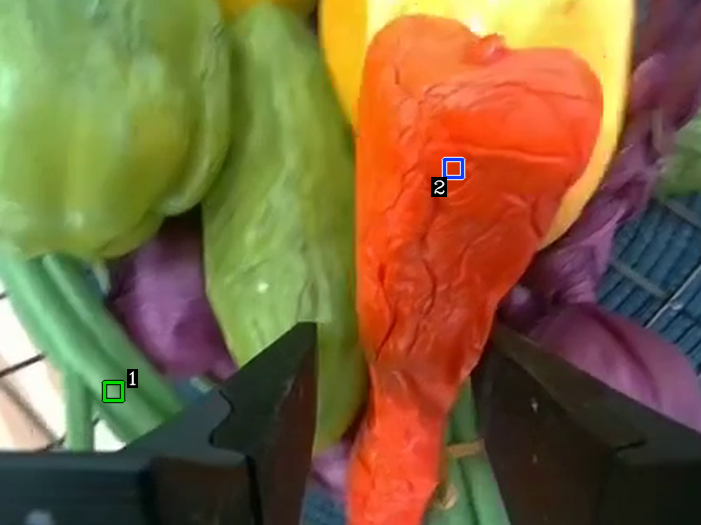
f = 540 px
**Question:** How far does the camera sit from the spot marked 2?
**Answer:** 72 mm.

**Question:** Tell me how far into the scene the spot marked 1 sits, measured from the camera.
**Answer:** 134 mm.

